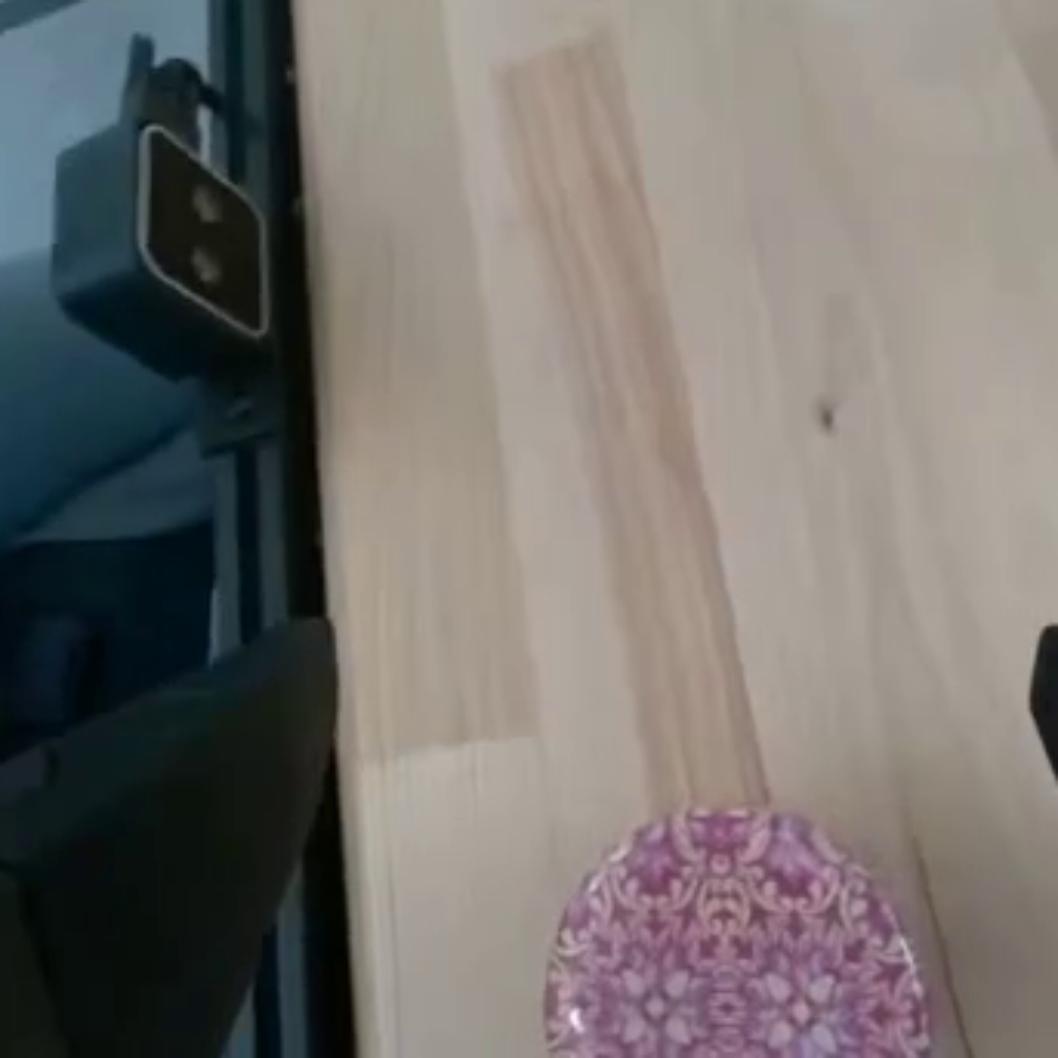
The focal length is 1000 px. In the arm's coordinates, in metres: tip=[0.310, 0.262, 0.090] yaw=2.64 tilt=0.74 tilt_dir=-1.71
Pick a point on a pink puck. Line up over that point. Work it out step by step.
Pink puck: pixel (754, 936)
Spot straight below the gripper: (807, 738)
Offset right in the picture ≈ -0.005 m
Offset up in the picture ≈ -0.033 m
Picture right, in the arm's axes = (cos(yaw), sin(yaw)) = (cos(2.64), sin(2.64)) = (-0.877, 0.481)
Picture up, in the arm's axes = (-sin(yaw), cos(yaw)) = (-0.481, -0.877)
Move = offset right × picture right + offset up × picture up = -0.005 × (-0.877, 0.481) + (-0.033) × (-0.481, -0.877) = (0.020, 0.027) m
Goal = tip + move = (0.310, 0.262) + (0.020, 0.027) = (0.330, 0.289) m
Distance to move = √(0.020² + 0.027²) = 0.034 m
Lined up before the move (within 0.02 m)? 0.034 ≥ 0.02, so no
